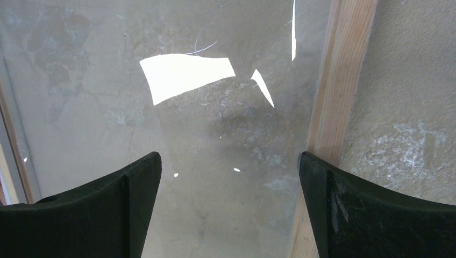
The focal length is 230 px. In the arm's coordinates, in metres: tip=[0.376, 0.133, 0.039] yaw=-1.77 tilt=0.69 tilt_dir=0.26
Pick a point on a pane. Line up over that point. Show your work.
Pane: at (227, 139)
Going straight down, the gripper lands at: (243, 143)
Gap right in the picture ~ -0.013 m
Gap up in the picture ~ 0.002 m
Picture right, in the arm's axes = (cos(yaw), sin(yaw)) = (cos(-1.77), sin(-1.77)) = (-0.198, -0.980)
Picture up, in the arm's axes = (-sin(yaw), cos(yaw)) = (0.980, -0.198)
Move = gap right * picture right + gap up * picture up = -0.013 * (-0.198, -0.980) + 0.002 * (0.980, -0.198) = (0.005, 0.012) m
New position = tip + move = (0.376, 0.133) + (0.005, 0.012) = (0.381, 0.145) m
Length of the move = sqrt(0.005**2 + 0.012**2) = 0.013 m
Lined up to begin with (within 0.02 m)? 0.013 < 0.02, so yes
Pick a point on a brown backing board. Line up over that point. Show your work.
Brown backing board: at (352, 13)
Going straight down, the gripper lands at: (243, 143)
Gap right in the picture ~ 0.064 m
Gap up in the picture ~ 0.083 m
Picture right, in the arm's axes = (cos(yaw), sin(yaw)) = (cos(-1.77), sin(-1.77)) = (-0.198, -0.980)
Picture up, in the arm's axes = (-sin(yaw), cos(yaw)) = (0.980, -0.198)
Move = gap right * picture right + gap up * picture up = 0.064 * (-0.198, -0.980) + 0.083 * (0.980, -0.198) = (0.069, -0.079) m
New position = tip + move = (0.376, 0.133) + (0.069, -0.079) = (0.445, 0.054) m
Length of the move = sqrt(0.069**2 + (-0.079)**2) = 0.105 m
Lined up to begin with (within 0.02 m)? 0.105 >= 0.02, so no
